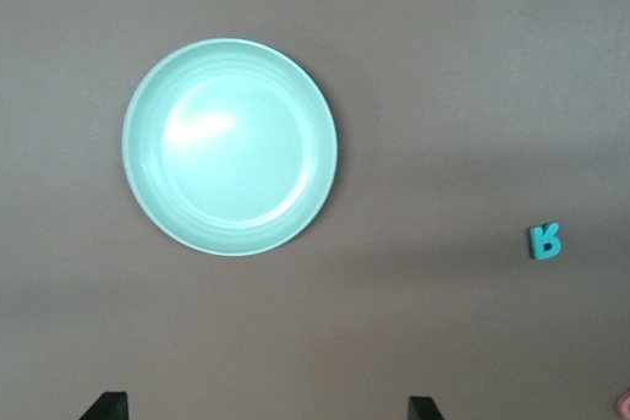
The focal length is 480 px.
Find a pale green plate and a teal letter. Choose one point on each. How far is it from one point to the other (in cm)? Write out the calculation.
Pale green plate: pixel (230, 148), depth ≈ 46.1 cm
Teal letter: pixel (543, 241), depth ≈ 47.8 cm
Offset in the image plane ≈ 32.7 cm
Depth offset = 47.8 - 46.1 = 1.7 cm
Distance = sqrt(offset in the image plane^2 + depth offset^2) = sqrt(32.7^2 + 1.7^2) = 32.7 cm
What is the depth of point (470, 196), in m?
0.475
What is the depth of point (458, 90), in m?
0.453
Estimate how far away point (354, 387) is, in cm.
51.9
